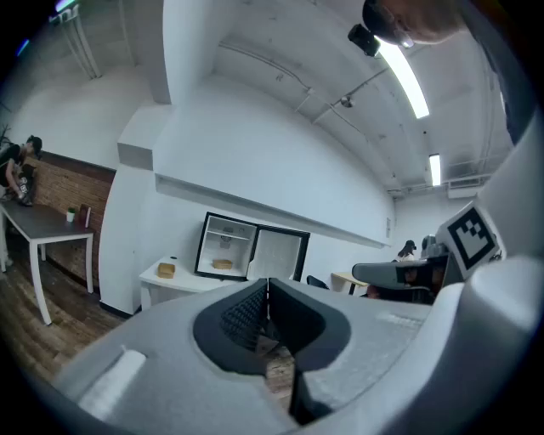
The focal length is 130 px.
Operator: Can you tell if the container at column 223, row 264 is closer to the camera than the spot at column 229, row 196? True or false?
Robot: true
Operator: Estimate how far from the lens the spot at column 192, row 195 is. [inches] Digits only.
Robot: 46.6
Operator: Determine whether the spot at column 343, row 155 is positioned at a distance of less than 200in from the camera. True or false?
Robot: true
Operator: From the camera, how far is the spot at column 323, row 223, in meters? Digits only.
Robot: 1.749
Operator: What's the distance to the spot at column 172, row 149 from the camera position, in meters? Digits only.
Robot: 0.960
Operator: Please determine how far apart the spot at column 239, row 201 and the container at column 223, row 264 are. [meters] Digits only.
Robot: 0.694
